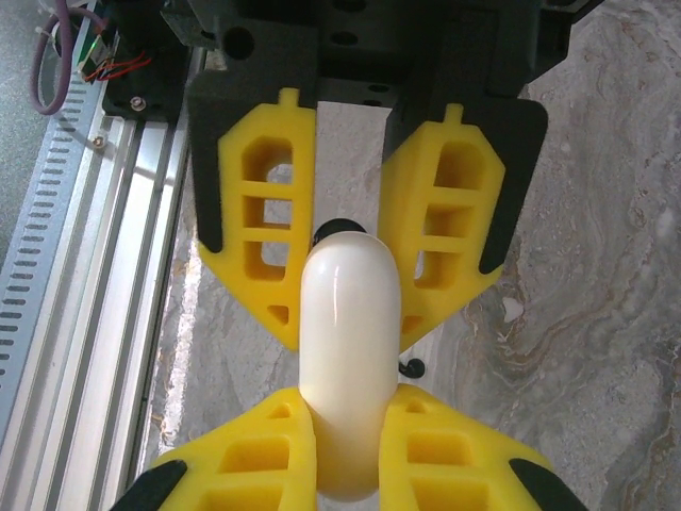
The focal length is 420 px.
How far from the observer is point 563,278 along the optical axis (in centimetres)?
36.5

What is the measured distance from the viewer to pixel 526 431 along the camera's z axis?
0.323m

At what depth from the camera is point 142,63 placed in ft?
1.285

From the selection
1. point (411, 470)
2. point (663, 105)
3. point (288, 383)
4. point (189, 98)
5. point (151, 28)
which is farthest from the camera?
point (663, 105)

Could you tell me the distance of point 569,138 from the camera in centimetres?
41.3

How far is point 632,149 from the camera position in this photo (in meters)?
0.413

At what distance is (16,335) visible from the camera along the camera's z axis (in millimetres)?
327

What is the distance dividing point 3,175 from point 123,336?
0.195 meters

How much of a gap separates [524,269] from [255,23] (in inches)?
13.46

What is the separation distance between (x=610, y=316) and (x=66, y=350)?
1.482 ft

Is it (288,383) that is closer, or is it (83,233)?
(288,383)

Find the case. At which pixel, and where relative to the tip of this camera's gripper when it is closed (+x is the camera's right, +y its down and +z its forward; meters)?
[350,320], offset (0.001, -0.023, -0.012)

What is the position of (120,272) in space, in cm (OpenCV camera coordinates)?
(-18.6, 1.3, 34.8)

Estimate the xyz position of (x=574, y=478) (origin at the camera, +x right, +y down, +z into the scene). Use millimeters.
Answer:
(177, 170, 314)

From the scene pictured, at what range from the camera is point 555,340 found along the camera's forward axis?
1.140ft

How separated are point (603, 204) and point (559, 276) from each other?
0.297 ft

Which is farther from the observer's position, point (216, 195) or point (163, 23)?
point (163, 23)

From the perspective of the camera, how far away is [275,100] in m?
0.082
